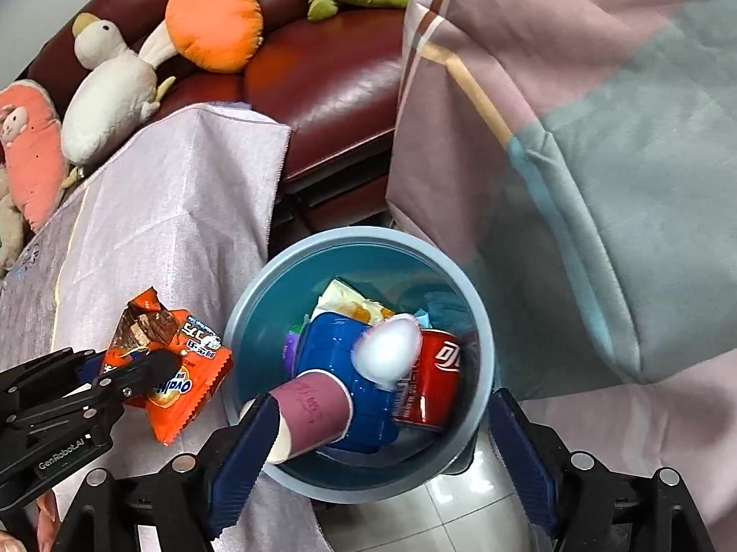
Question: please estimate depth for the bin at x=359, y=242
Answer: I'd estimate 29.9 cm.

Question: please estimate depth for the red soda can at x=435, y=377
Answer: I'd estimate 29.7 cm.

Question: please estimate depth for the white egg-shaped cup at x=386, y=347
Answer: I'd estimate 29.4 cm.

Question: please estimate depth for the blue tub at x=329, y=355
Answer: I'd estimate 30.8 cm.

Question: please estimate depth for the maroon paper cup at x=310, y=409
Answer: I'd estimate 24.9 cm.

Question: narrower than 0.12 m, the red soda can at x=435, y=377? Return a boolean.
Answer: True

